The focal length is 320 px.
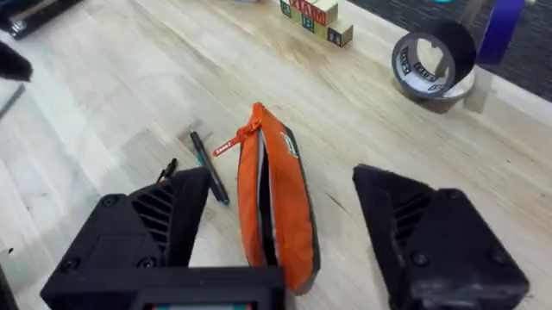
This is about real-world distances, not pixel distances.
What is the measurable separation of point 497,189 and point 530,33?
1.75 metres

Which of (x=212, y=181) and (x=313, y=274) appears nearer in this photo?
(x=313, y=274)

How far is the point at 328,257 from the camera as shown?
380mm

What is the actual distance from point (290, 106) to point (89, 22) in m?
0.49

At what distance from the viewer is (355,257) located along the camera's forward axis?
376 mm

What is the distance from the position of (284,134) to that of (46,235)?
14.22 inches

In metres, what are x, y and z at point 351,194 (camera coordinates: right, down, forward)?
(0.094, 0.058, 0.414)

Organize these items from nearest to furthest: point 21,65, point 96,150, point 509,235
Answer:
point 21,65
point 509,235
point 96,150

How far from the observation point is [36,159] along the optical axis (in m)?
0.51

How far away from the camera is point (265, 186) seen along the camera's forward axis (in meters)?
0.33

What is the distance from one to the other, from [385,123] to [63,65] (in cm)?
60.4

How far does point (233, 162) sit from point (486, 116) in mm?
364

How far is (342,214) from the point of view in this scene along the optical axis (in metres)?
0.40

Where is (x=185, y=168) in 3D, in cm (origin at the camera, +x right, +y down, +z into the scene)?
(-13.9, 2.7, 46.4)

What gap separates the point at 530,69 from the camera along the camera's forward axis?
1532 millimetres

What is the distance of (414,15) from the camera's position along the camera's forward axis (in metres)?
1.80

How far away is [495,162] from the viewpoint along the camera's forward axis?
1.345 feet

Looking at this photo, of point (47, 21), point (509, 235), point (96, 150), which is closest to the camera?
point (509, 235)

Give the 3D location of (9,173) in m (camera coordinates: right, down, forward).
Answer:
(-0.427, 0.037, 0.499)

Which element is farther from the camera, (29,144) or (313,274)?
(29,144)

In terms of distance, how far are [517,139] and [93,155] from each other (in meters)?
0.61

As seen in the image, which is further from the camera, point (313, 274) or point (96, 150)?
point (96, 150)

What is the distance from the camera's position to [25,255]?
429 mm
